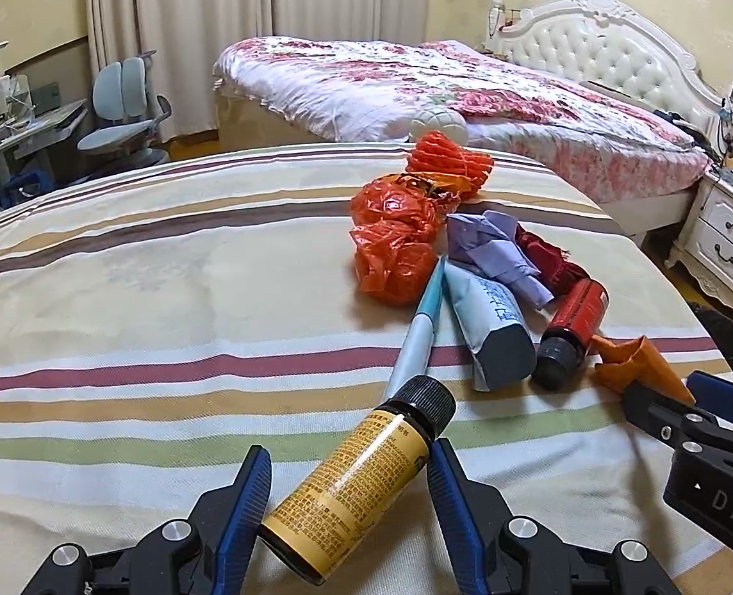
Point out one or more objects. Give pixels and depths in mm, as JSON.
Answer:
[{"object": "striped bedspread", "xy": [86, 323], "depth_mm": 180}, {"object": "black cap", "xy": [426, 403], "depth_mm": 113}]

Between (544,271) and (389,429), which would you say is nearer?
(389,429)

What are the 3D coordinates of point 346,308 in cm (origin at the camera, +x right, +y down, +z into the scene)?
(-1.0, 0.5, 19.4)

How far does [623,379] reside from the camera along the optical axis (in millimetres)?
144

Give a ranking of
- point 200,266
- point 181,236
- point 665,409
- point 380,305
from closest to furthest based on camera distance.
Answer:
point 665,409, point 380,305, point 200,266, point 181,236

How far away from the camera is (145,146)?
2.031 meters

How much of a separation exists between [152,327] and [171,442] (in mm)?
73

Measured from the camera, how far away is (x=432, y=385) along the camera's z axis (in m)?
0.119

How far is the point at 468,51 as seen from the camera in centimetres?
206.3

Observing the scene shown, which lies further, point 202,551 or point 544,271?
point 544,271

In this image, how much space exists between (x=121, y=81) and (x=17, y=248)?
217.8 centimetres

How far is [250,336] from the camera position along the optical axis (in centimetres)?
17.6

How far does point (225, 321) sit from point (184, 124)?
109.95 inches

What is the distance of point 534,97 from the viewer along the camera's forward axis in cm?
84.2

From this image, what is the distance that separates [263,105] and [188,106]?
176.4 centimetres

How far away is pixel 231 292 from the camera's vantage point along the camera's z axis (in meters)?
0.202

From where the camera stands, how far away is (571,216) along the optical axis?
30.8 cm

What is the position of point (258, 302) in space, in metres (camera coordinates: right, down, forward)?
(-0.055, 0.002, 0.196)
